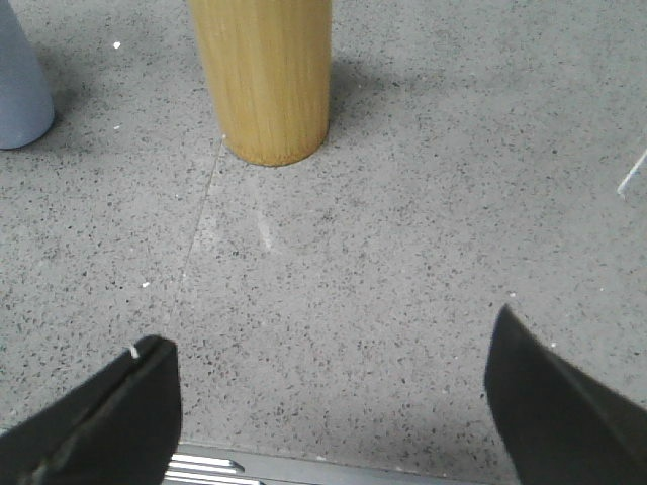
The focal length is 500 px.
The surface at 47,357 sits 11.1 inches from the camera.
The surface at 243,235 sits 12.6 inches from the camera.
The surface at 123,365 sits 3.8 inches from the camera.
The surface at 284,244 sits 12.5 inches from the camera.
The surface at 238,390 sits 10.7 inches from the camera.
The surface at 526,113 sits 14.7 inches from the camera.
